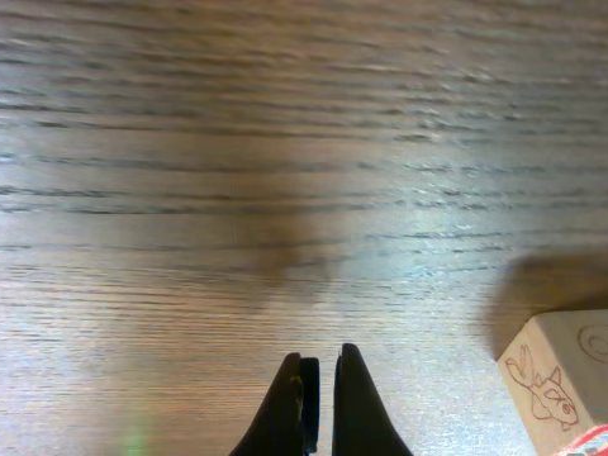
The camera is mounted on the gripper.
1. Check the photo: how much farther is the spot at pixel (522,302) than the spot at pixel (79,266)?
The spot at pixel (522,302) is farther by 0.9 inches.
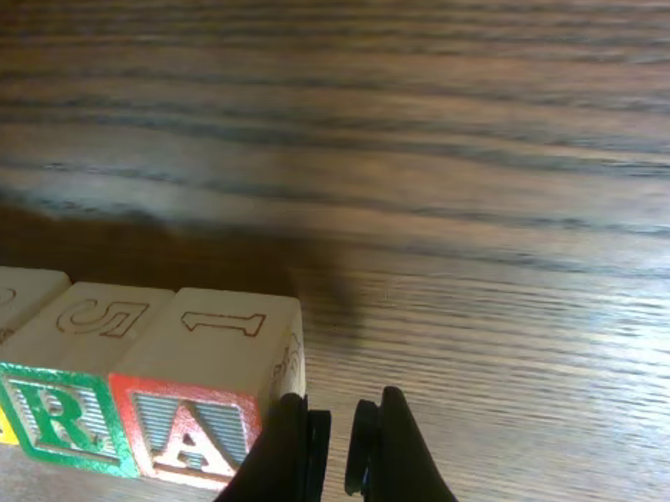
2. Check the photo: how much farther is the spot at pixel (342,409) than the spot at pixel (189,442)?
The spot at pixel (342,409) is farther by 1.3 inches.
